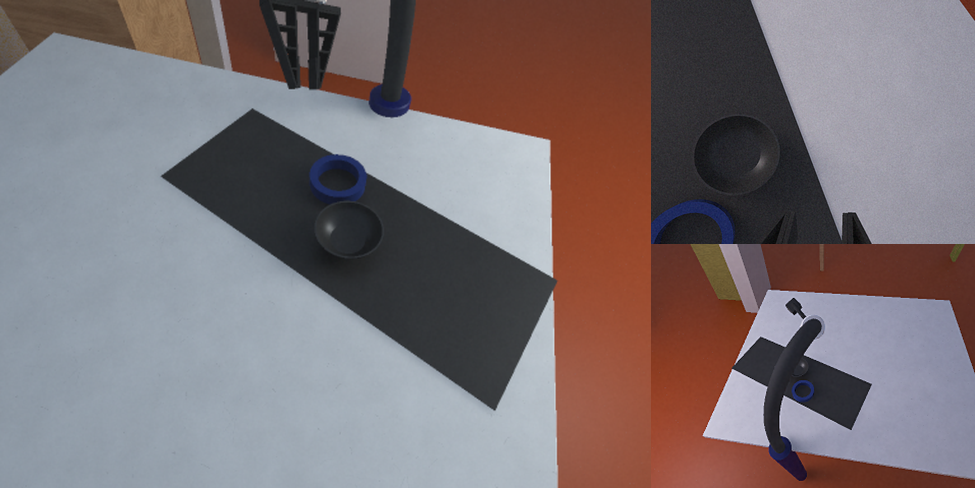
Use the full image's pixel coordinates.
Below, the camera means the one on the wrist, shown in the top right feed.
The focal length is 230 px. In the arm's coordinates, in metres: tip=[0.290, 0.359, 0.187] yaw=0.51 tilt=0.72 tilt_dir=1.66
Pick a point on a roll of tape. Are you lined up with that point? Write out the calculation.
Roll of tape: at (691, 207)
Spot straight below the gripper: (775, 183)
Gap right in the image ≈ -0.106 m
Gap up in the image ≈ -0.029 m
Image right, in the arm's axes = (cos(yaw), sin(yaw)) = (cos(0.51), sin(0.51)) = (0.873, 0.488)
Image up, in the arm's axes = (-sin(yaw), cos(yaw)) = (-0.488, 0.873)
Move = gap right * image right + gap up * image up = -0.106 * (0.873, 0.488) + (-0.029) * (-0.488, 0.873) = (-0.078, -0.077) m
Target = tip + move = (0.290, 0.359) + (-0.078, -0.077) = (0.212, 0.282) m
Length of the move = sqrt((-0.078)^2 + (-0.077)^2) = 0.110 m
Lined up (within 0.02 m)? 0.110 >= 0.02, so no
